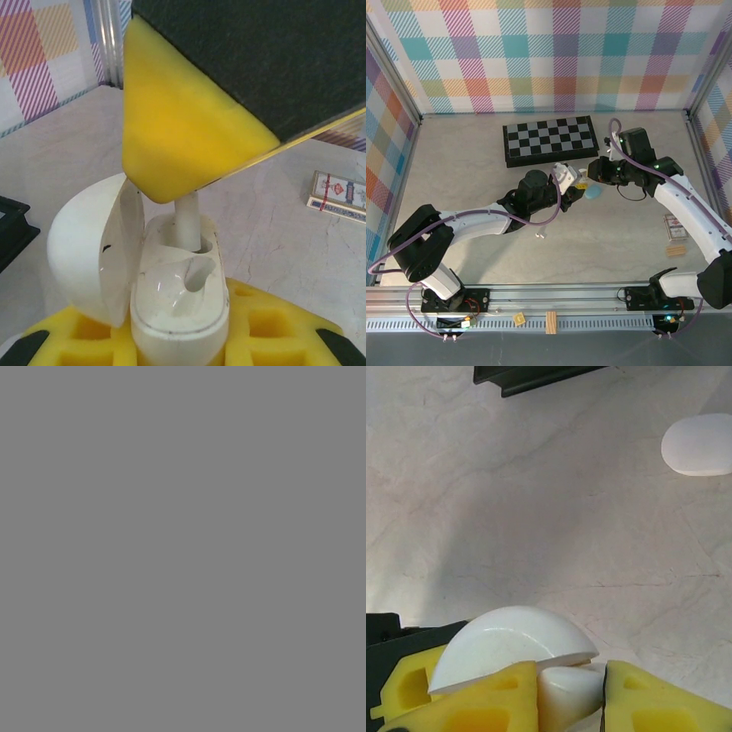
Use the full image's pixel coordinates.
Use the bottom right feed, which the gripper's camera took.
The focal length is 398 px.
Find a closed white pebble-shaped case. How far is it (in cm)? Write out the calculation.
Position in the image: (706, 445)
Edge pixels: (705, 414), (705, 476)
Size in the image = 476 - 414 = 62 px
Actual size ≈ 4.2 cm
Distance from the camera = focal length · actual size / size in the image = 398 · 4.2 / 62 = 27.0 cm
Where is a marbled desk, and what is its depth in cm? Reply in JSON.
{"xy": [549, 494], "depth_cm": 38.3}
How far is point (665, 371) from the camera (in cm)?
32.1
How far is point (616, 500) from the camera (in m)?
0.339
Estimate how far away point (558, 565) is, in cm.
37.0
